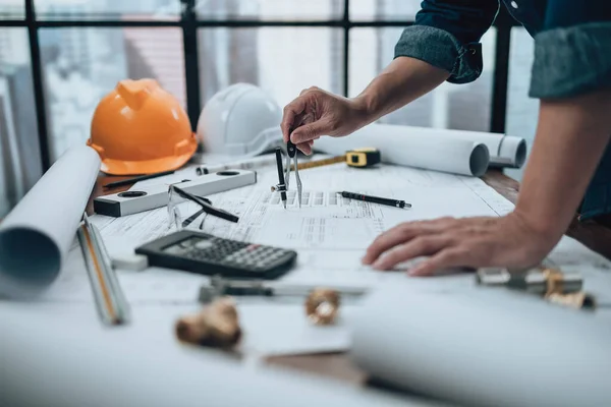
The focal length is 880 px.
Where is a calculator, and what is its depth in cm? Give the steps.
Pixel: (217, 255)
Endpoints: (137, 247), (292, 264)
Apparent size = √((292 - 137)² + (264 - 247)²) = 156 px
Physical size ≈ 20.0 cm
Depth = focal length × physical size / apparent size = 880 × 20.0 / 156 = 112.8 cm
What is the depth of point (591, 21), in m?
1.063
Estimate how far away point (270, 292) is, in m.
1.066
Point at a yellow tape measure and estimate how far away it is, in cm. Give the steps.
Pixel: (348, 159)
Endpoints: (290, 167), (380, 155)
Apparent size = √((380 - 290)² + (167 - 155)²) = 91 px
Physical size ≈ 17.2 cm
Depth = focal length × physical size / apparent size = 880 × 17.2 / 91 = 166.3 cm
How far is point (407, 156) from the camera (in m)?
1.668
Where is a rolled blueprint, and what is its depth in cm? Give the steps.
Pixel: (413, 149)
Endpoints: (316, 140), (489, 159)
Apparent size = √((489 - 316)² + (159 - 140)²) = 174 px
Physical size ≈ 32.5 cm
Depth = focal length × physical size / apparent size = 880 × 32.5 / 174 = 164.4 cm
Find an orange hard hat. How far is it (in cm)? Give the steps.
Pixel: (141, 130)
Endpoints: (94, 117), (197, 144)
Apparent size = √((197 - 94)² + (144 - 117)²) = 106 px
Physical size ≈ 20.2 cm
Depth = focal length × physical size / apparent size = 880 × 20.2 / 106 = 167.7 cm
